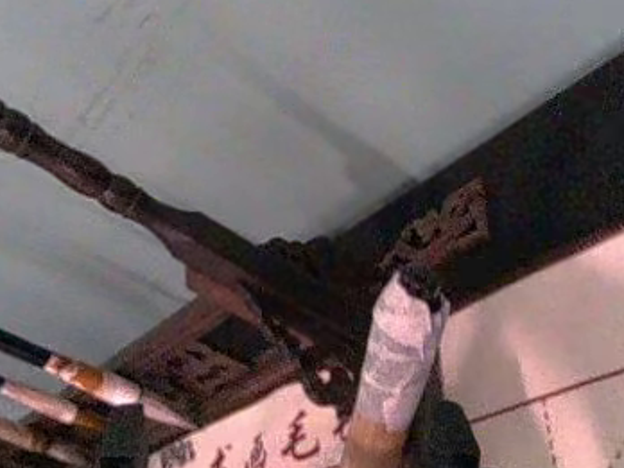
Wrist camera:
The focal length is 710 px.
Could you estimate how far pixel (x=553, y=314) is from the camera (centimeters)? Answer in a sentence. The estimated depth of pixel (x=553, y=314) from the camera is 28.4 centimeters.
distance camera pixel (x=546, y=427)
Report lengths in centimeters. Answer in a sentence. The depth at pixel (x=546, y=427) is 26.5 centimeters.
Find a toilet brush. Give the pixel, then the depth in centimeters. No toilet brush in view, so I can't say.
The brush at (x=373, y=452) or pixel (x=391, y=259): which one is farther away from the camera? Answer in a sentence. Between the brush at (x=373, y=452) and pixel (x=391, y=259), the more distant from the lens is pixel (x=391, y=259).
